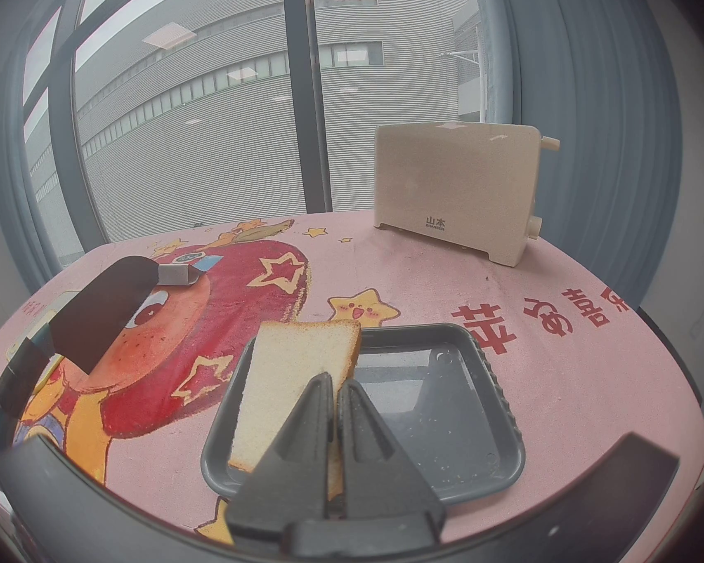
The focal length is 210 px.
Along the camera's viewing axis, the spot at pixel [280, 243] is 12.3in out.
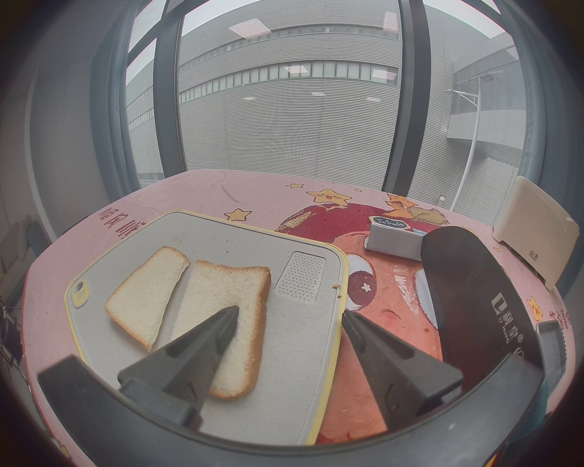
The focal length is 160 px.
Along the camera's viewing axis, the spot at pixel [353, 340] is 3.1in out.
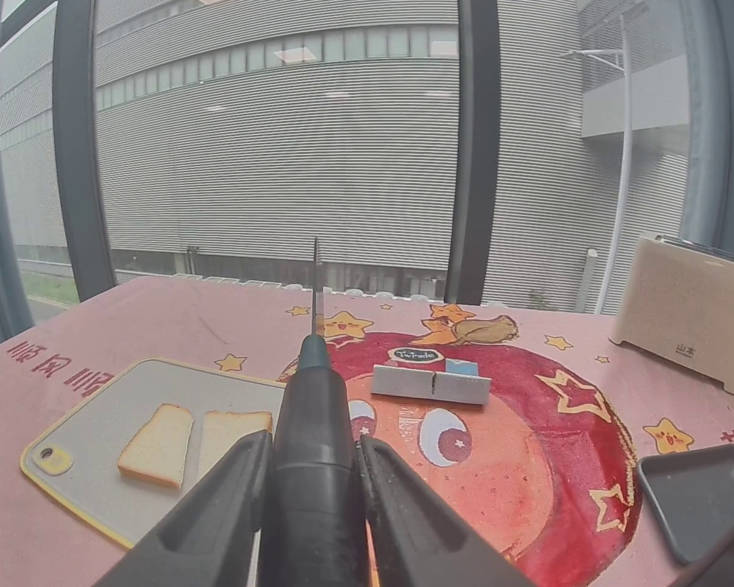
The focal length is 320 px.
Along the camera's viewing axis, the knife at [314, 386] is 3.5in out.
